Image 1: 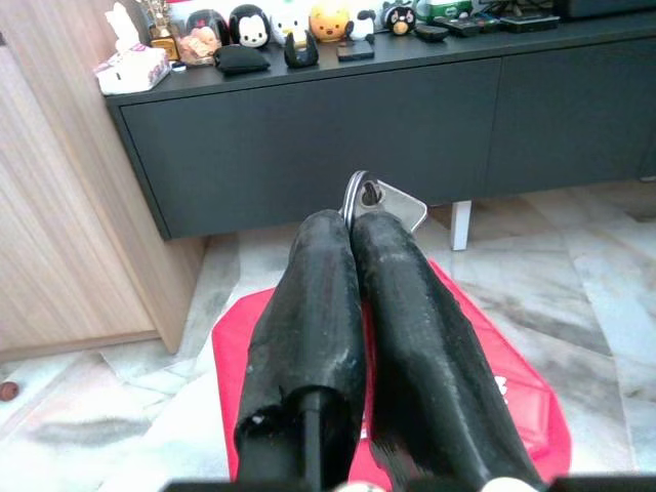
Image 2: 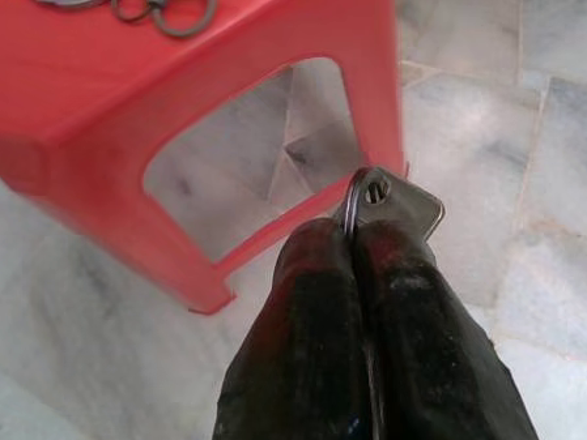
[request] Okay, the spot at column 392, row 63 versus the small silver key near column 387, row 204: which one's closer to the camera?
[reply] the small silver key near column 387, row 204
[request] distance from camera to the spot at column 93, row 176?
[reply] 29.8 centimeters
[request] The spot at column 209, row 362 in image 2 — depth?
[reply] 68.1 centimeters
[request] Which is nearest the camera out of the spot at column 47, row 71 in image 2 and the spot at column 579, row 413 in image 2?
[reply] the spot at column 47, row 71 in image 2
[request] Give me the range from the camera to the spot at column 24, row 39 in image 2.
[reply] 28.8 centimeters
